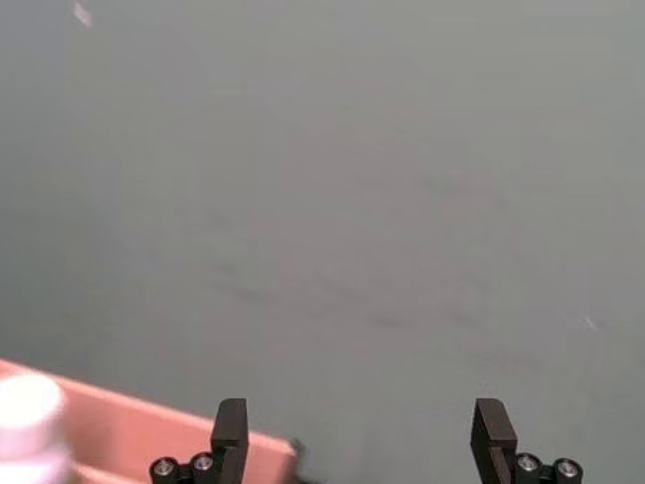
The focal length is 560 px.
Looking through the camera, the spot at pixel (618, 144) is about 39.3 centimetres away.
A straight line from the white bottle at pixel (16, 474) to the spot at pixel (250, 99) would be 29.5 centimetres long.
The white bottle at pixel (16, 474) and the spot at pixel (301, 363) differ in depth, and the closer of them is the white bottle at pixel (16, 474).
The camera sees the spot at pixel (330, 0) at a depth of 40.6 centimetres.
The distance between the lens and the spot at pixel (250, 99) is 43.8 centimetres.
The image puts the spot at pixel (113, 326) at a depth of 52.2 centimetres.
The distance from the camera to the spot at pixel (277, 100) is 43.4 centimetres.
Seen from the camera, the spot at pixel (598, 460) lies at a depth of 46.2 centimetres.
